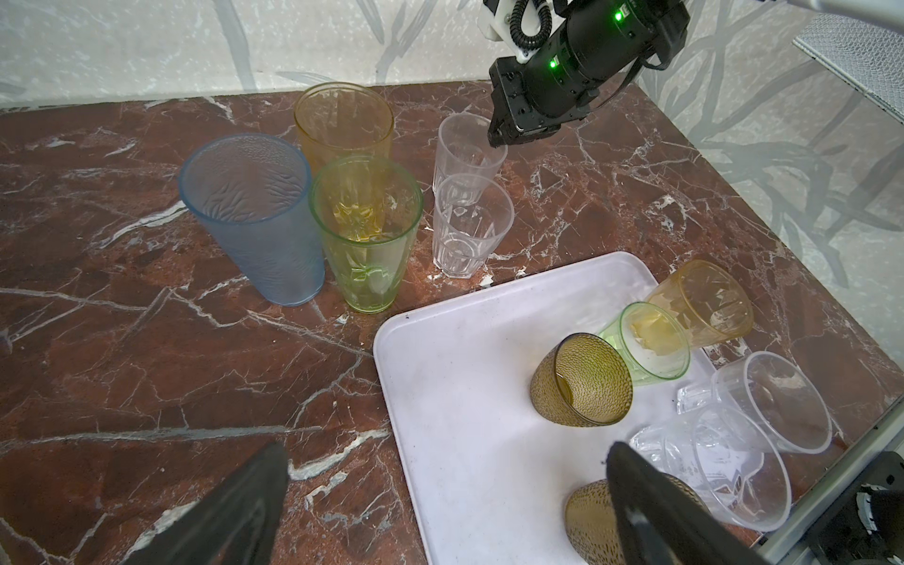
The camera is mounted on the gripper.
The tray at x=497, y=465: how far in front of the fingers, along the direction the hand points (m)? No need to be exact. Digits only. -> 0.13
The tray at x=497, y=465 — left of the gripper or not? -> No.
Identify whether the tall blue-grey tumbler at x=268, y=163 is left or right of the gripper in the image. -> left
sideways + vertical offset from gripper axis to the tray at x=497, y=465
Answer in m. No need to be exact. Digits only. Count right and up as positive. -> (0.05, -0.19)
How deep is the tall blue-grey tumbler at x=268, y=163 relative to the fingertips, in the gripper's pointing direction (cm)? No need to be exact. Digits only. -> 21
